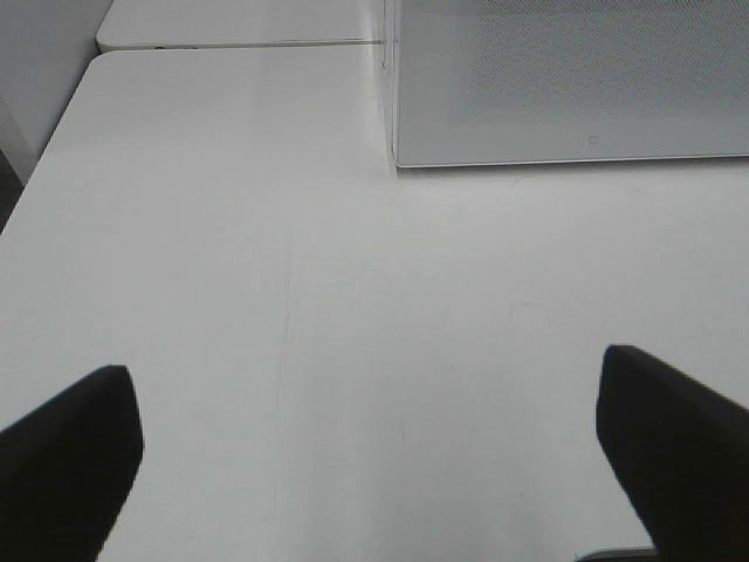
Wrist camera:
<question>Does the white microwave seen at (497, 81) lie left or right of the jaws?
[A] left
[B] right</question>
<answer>[B] right</answer>
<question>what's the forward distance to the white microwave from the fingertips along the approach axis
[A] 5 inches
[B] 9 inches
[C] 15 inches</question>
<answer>[C] 15 inches</answer>
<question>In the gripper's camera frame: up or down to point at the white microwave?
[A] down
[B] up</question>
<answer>[B] up</answer>
